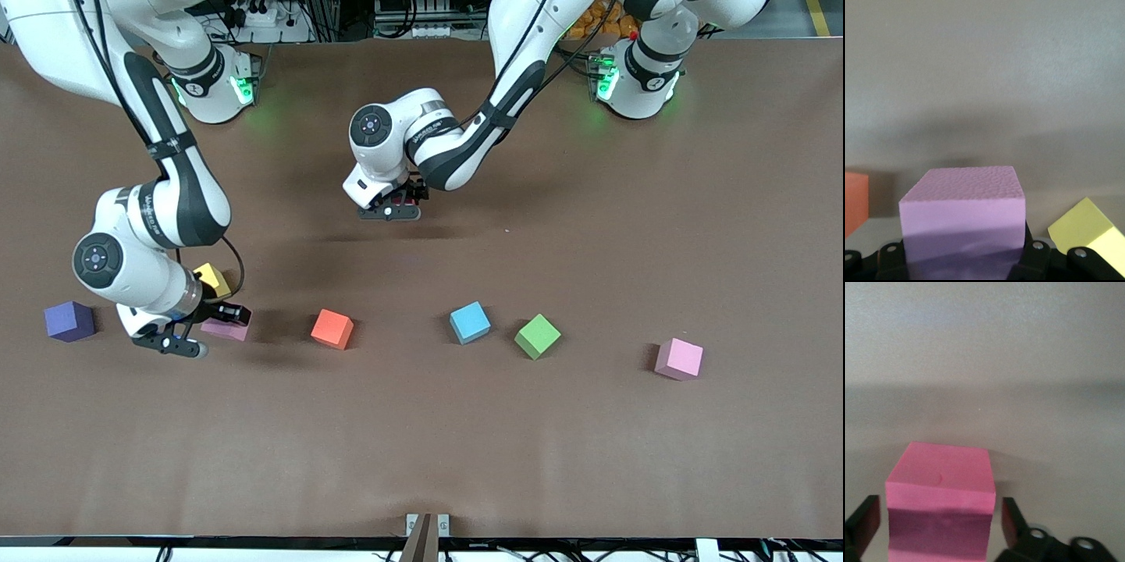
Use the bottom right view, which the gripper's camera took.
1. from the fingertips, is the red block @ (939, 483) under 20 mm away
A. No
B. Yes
A. No
